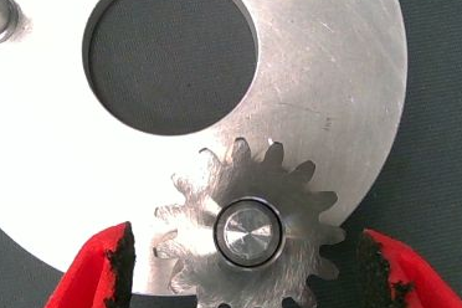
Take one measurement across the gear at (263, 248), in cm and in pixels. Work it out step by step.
Actual span ≈ 3.6 cm
Edge pixels: (195, 177), (316, 304)
Span in the image = √((316 - 195)² + (304 - 177)²) = 175 px
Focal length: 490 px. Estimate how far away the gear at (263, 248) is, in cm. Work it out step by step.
Distance = focal length · actual span / span in the image = 490 · 3.6 / 175 = 10.1 cm
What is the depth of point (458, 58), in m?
0.145
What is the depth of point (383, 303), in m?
0.082
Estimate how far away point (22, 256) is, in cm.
13.6
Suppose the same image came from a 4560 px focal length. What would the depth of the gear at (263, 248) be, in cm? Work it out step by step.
Distance = focal length · actual span / span in the image = 4560 · 3.6 / 175 = 93.8 cm
